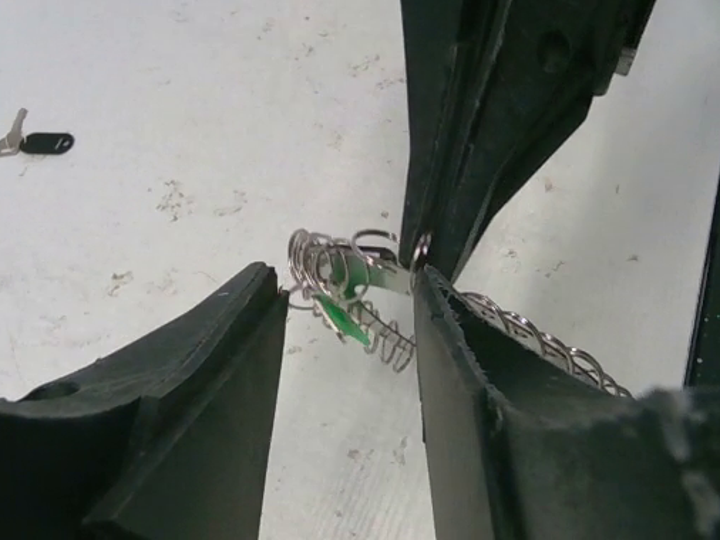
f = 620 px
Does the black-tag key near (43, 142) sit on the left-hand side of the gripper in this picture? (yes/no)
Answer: Yes
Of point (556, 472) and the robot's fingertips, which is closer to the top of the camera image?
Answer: The robot's fingertips
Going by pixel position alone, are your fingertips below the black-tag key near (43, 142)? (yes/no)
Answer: Yes
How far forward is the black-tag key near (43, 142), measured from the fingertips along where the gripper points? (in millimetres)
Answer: 276 millimetres
